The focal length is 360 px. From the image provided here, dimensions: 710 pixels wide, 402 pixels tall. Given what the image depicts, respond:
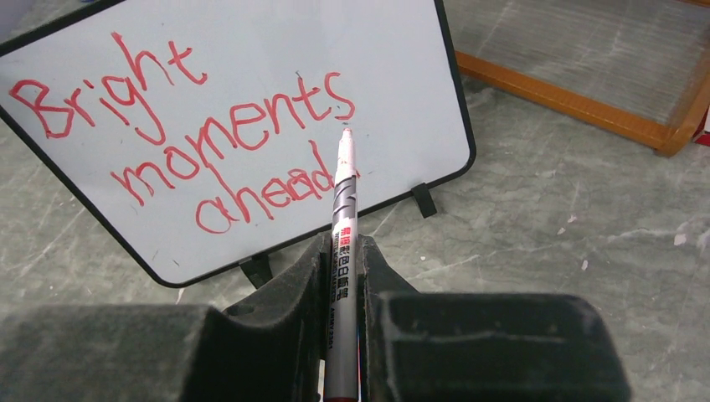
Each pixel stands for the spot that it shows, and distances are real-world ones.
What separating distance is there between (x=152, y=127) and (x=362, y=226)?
18.6cm

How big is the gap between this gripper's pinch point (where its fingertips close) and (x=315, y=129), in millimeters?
144

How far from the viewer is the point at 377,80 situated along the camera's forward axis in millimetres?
261

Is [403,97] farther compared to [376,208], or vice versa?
[376,208]

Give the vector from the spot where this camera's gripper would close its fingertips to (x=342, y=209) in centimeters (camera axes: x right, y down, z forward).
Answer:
(-0.2, -1.4, 0.3)

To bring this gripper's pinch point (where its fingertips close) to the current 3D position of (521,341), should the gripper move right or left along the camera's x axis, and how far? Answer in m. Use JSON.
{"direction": "right", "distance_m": 0.020}

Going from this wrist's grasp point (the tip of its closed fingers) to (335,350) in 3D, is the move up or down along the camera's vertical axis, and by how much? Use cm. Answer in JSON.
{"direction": "down", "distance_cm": 2.6}

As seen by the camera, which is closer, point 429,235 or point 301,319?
point 301,319

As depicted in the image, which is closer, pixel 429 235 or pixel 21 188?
pixel 429 235

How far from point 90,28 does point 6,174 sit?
0.370m

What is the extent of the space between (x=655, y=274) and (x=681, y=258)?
24 millimetres

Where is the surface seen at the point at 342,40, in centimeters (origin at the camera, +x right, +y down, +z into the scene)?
(-1.3, -10.7, 24.5)

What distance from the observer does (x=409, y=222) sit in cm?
33.1

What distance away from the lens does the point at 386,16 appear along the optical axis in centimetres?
24.2

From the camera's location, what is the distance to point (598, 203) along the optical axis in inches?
12.09

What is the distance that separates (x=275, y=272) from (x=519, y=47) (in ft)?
1.114

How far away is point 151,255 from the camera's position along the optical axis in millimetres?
302

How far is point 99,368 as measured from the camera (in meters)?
0.032

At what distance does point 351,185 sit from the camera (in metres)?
0.159

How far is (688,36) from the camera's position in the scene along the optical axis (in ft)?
1.147

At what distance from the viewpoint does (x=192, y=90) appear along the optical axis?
24.6 cm

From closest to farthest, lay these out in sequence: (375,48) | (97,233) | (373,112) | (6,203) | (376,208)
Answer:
(375,48) < (373,112) < (376,208) < (97,233) < (6,203)

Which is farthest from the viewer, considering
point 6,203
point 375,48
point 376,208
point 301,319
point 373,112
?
point 6,203

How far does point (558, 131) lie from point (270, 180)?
26.6 cm

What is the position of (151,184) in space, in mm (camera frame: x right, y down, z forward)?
(-160, -11, 274)

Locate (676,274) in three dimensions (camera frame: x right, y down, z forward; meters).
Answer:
(0.242, 0.058, 0.276)

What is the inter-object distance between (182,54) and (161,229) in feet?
0.459
